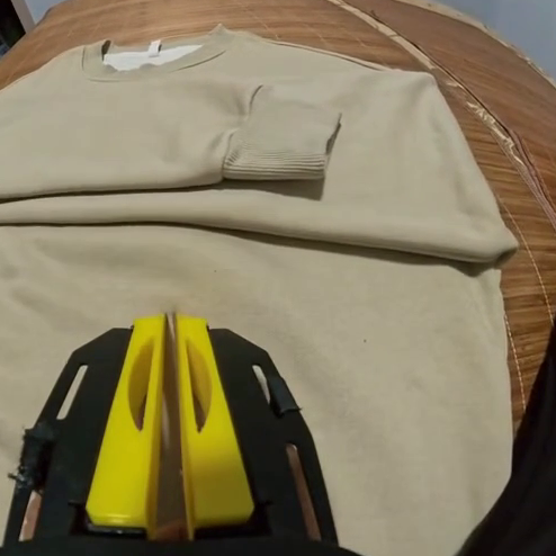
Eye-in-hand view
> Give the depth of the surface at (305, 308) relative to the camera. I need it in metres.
0.177 metres.
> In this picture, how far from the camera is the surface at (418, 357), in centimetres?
17.3 centimetres.
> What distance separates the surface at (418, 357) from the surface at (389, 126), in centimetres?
19.8 centimetres.
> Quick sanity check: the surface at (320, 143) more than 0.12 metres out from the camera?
Yes.
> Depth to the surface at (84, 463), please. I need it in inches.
2.1 inches.
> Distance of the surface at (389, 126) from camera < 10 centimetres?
No.
